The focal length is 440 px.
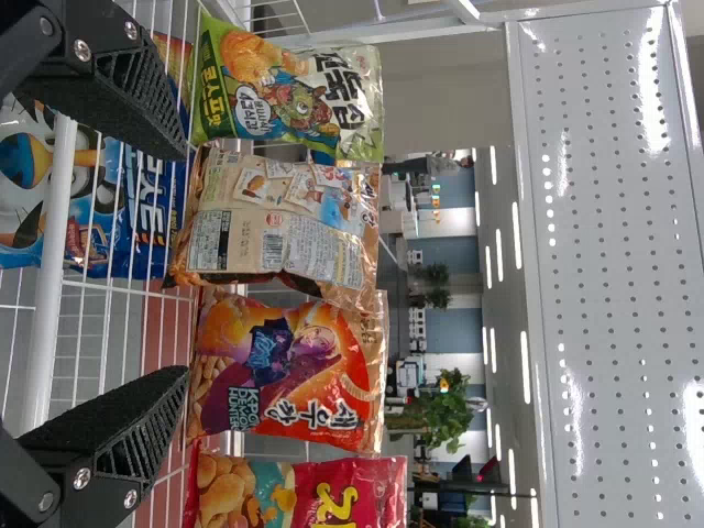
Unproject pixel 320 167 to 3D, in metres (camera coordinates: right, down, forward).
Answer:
(-0.038, -0.099, 0.456)

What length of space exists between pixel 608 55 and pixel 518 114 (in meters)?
0.124

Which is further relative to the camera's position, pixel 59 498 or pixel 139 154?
pixel 139 154

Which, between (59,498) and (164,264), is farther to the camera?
(164,264)

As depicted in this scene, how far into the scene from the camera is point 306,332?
42.2 cm

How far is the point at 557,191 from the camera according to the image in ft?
1.534

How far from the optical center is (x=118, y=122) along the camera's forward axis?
14.4cm

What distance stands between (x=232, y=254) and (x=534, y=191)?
1.061 feet

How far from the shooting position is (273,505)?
0.402m

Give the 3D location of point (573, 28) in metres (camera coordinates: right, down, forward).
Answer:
(0.255, -0.275, 0.505)

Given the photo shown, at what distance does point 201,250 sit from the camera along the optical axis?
0.394 m

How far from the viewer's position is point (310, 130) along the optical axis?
1.571 feet

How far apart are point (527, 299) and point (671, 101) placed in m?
0.272

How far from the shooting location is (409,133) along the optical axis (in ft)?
6.659

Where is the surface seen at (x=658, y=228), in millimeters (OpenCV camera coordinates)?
(312, -35, 445)

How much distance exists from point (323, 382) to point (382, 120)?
1.070 ft

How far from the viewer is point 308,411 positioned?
1.343ft

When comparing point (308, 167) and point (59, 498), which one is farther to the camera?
point (308, 167)

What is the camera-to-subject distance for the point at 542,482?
0.416 meters

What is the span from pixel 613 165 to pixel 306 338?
374 millimetres

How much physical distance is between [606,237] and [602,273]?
3.9 cm
